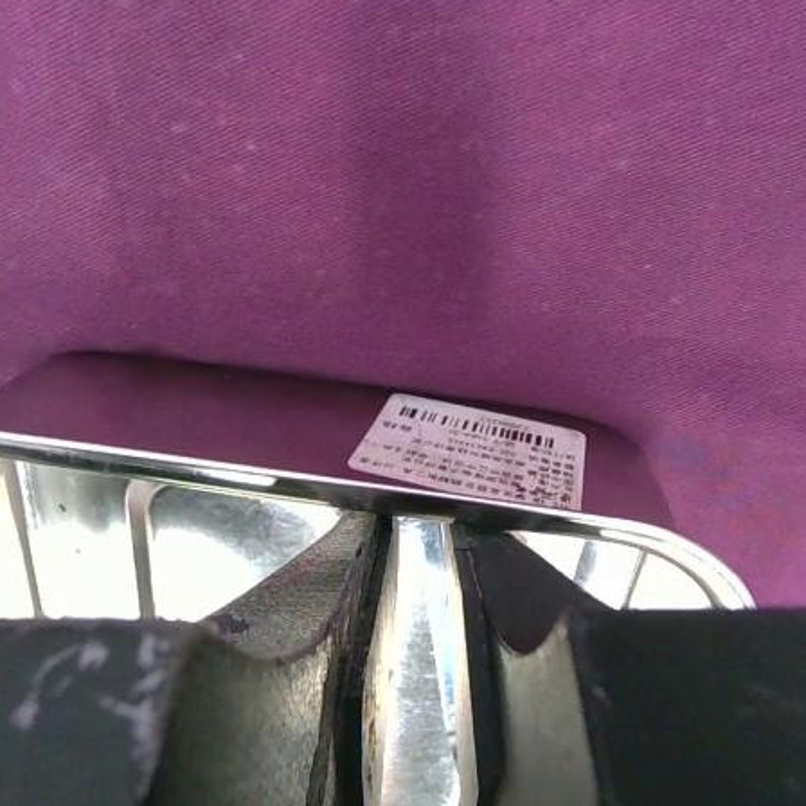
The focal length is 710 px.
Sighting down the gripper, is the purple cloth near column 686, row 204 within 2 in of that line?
No.
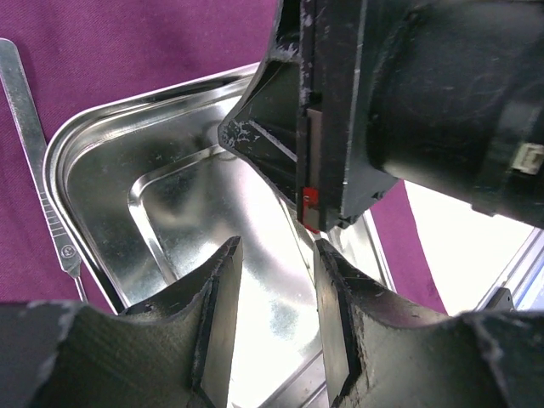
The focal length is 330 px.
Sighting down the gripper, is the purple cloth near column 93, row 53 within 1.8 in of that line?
No.
